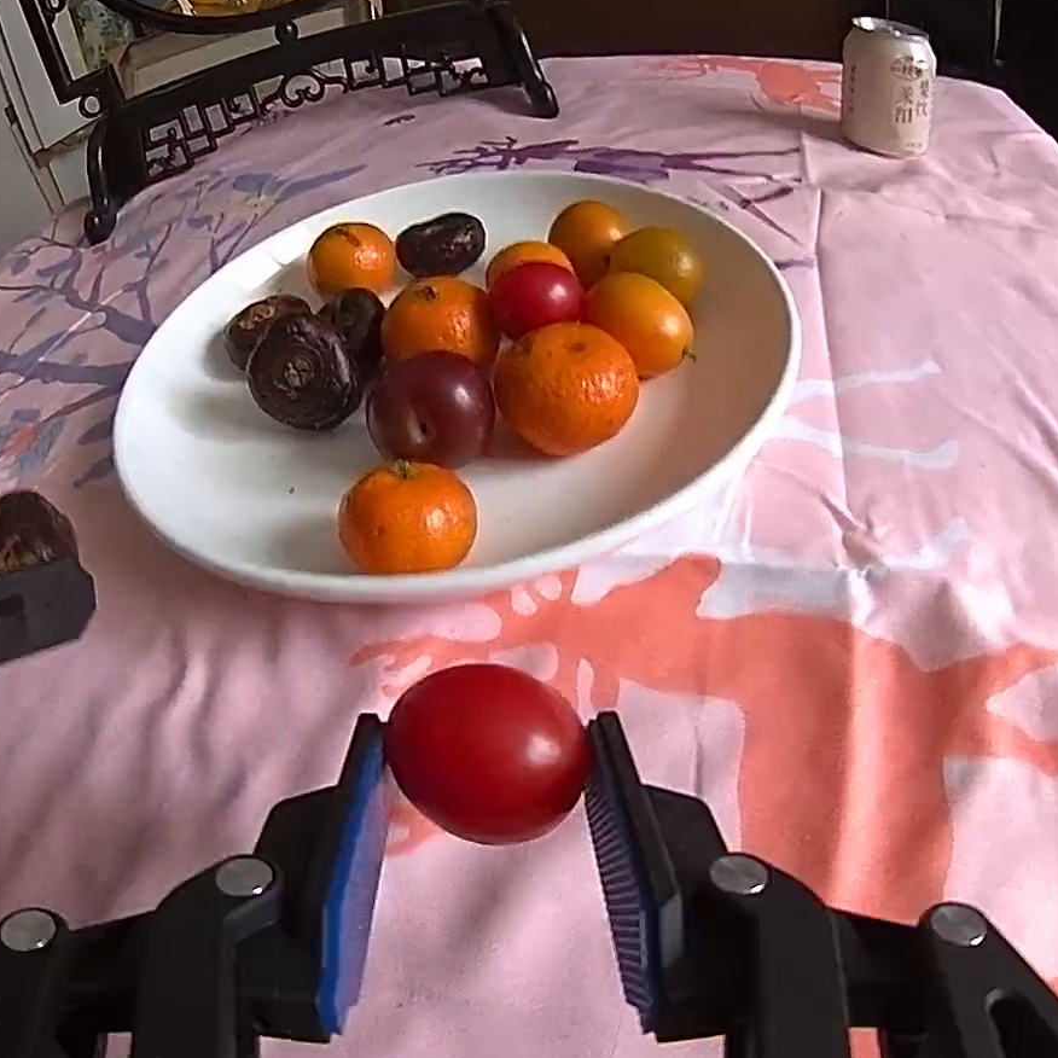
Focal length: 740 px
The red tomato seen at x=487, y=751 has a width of 3.2 centimeters.
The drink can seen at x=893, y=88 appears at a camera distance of 35.6 centimeters.
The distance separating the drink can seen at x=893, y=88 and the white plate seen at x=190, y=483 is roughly 46.4 centimeters.
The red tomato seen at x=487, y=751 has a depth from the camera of 10.7 centimeters.
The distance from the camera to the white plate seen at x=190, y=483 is 24.8 centimeters.
